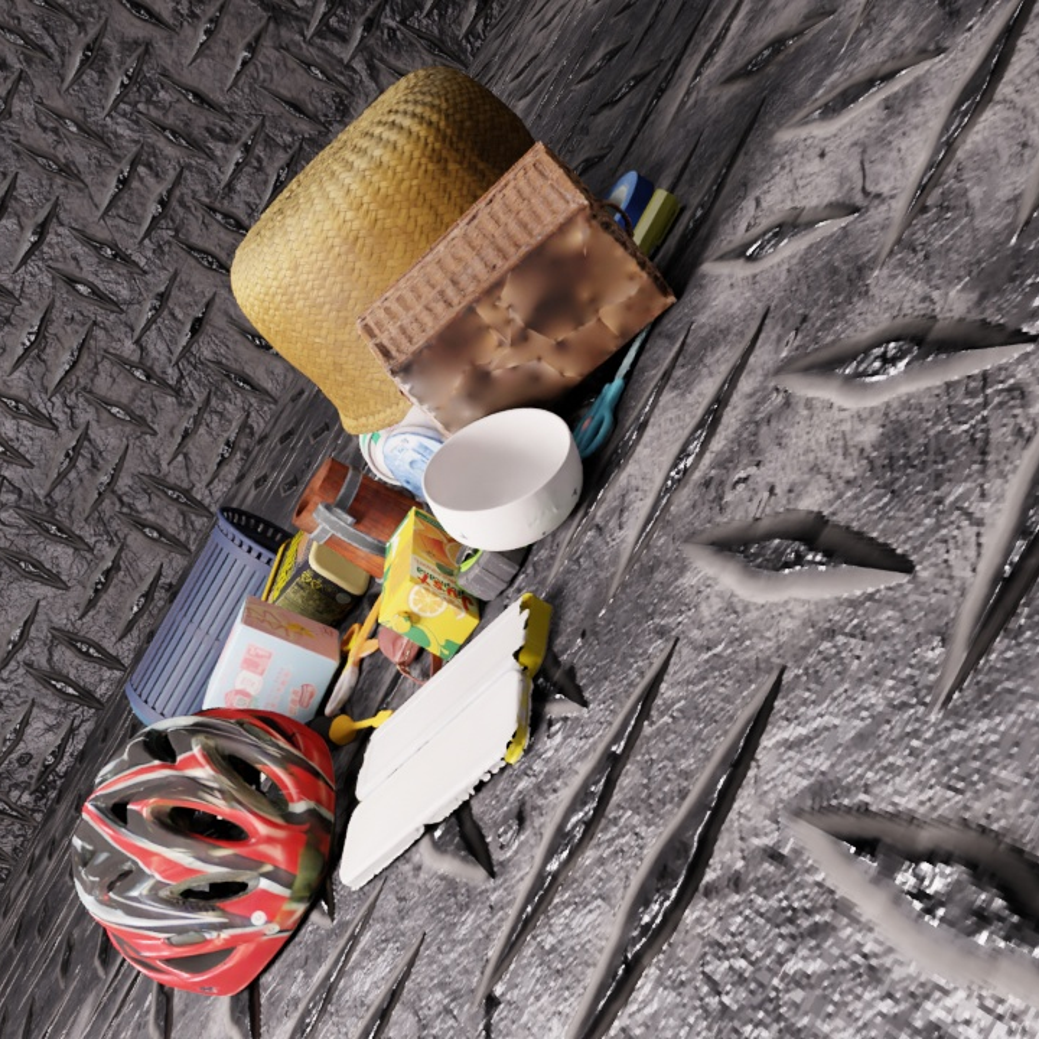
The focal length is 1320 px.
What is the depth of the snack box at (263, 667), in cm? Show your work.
Edge pixels: (254, 597), (210, 709)
Real size across the view ≈ 10.8 cm
Size in the image = √((254 - 210)² + (709 - 597)²) = 120 px
Distance from the camera = focal length · real size / size in the image = 1320 · 10.8 / 120 = 118.8 cm
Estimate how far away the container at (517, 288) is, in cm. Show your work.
Edge pixels: (410, 403), (608, 209)
Real size across the view ≈ 19.4 cm
Size in the image = √((608 - 410)² + (403 - 209)²) = 277 px
Distance from the camera = focal length · real size / size in the image = 1320 · 19.4 / 277 = 92.4 cm
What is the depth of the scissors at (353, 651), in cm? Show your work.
Edge pixels: (377, 613), (323, 707)
Real size across the view ≈ 9.4 cm
Size in the image = √((377 - 323)² + (707 - 613)²) = 108 px
Distance from the camera = focal length · real size / size in the image = 1320 · 9.4 / 108 = 114.9 cm
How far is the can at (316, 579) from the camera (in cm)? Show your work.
Edge pixels: (275, 558), (363, 596)
Real size across the view ≈ 9.6 cm
Size in the image = √((363 - 275)² + (596 - 558)²) = 96 px
Distance from the camera = focal length · real size / size in the image = 1320 · 9.6 / 96 = 132.0 cm
